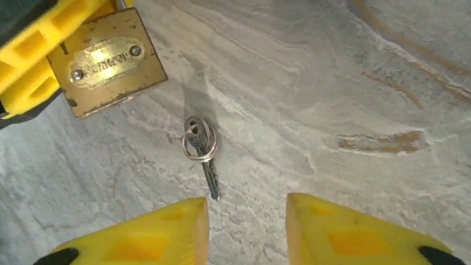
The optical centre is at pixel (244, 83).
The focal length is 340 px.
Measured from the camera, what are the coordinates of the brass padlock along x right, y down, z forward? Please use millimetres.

(-41, -7, 102)

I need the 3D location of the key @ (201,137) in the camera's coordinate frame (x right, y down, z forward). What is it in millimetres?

(-17, 21, 135)

